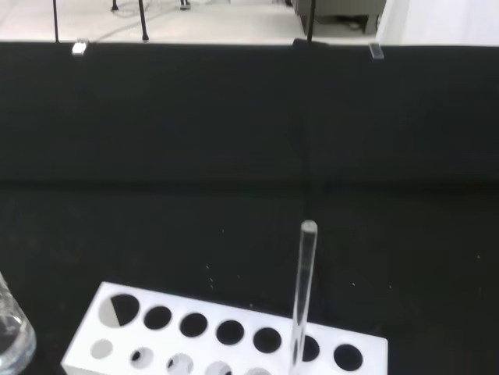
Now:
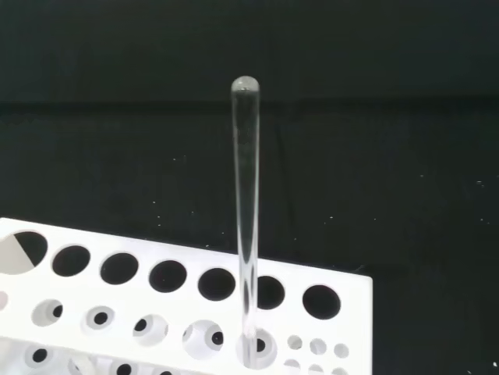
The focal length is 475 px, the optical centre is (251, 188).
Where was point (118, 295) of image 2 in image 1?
[194, 346]
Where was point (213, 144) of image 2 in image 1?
[255, 216]
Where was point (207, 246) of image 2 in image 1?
[251, 305]
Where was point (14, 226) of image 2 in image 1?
[113, 289]
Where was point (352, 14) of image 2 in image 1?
[372, 101]
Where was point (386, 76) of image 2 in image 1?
[401, 158]
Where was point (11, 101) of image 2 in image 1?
[90, 176]
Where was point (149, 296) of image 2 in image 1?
[217, 348]
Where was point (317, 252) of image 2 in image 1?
[343, 313]
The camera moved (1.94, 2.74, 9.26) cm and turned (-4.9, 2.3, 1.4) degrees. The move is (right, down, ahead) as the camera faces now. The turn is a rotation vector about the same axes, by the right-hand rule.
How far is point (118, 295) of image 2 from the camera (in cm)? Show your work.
Match in image 1: (194, 346)
Lens distortion: small
Corrected for the turn = (194, 346) rotated by (4.9, -2.3, -1.4) degrees = (180, 304)
Parallax in x = 180 - 118 = 62 px
Pixels from centre = 180 - 251 = -71 px
Depth = (focal length × move right - pixels from centre × move ahead) / parallax = (475 × 1.94 - (-71) × 9.26) / 62 = (921.5 - (-657.46)) / 62 = 1578.96 / 62 = 25.5 cm
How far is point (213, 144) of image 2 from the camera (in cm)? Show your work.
Match in image 1: (255, 216)
Lens distortion: small
Corrected for the turn = (255, 216) rotated by (4.9, -2.3, -1.4) degrees = (236, 175)
Parallax in y = 175 - 144 = 31 px
Pixels from centre = 175 - 188 = -13 px
Depth = (focal length × move down - pixels from centre × move ahead) / parallax = (475 × 2.74 - (-13) × 9.26) / 31 = (1301.5 - (-120.38)) / 31 = 1421.88 / 31 = 45.9 cm
